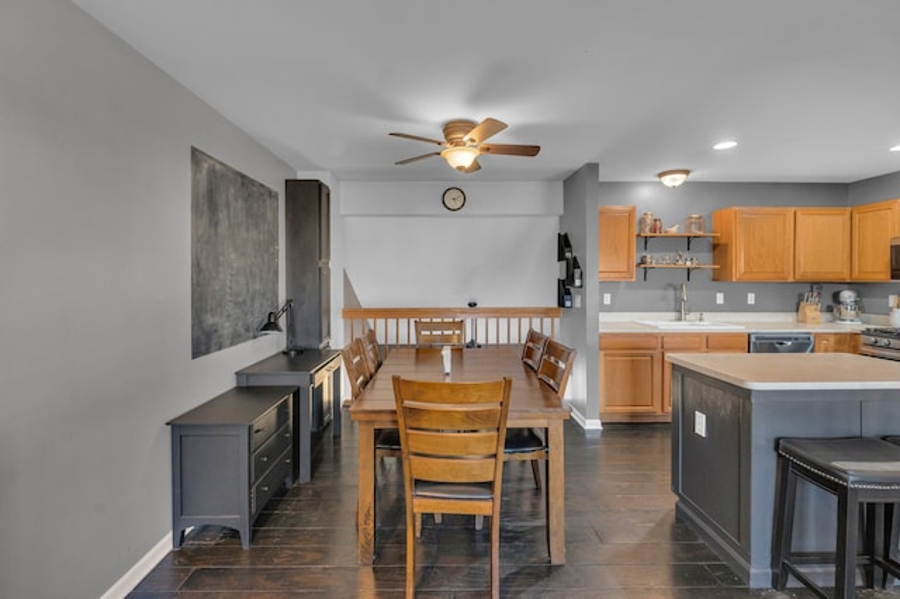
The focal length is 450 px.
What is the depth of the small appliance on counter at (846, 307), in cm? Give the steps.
Edge pixels: (847, 288), (847, 322)
Physical span ~ 36.1 cm
Apparent span = 322 - 288 = 34 px
Distance from the camera = focal length * physical span / apparent span = 450 * 36.1 / 34 = 477.8 cm
